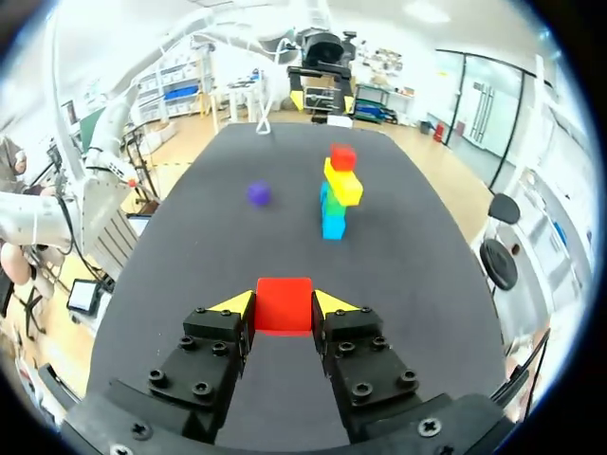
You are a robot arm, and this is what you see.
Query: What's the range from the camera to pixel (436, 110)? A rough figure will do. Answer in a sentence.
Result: The depth is 134 inches.
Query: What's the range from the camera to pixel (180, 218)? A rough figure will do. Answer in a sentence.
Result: The depth is 14 inches.
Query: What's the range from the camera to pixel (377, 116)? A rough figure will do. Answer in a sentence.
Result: The depth is 140 inches.
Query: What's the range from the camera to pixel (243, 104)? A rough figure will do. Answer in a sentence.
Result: The depth is 140 inches.
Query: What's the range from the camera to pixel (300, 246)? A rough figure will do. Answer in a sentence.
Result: The depth is 12 inches.
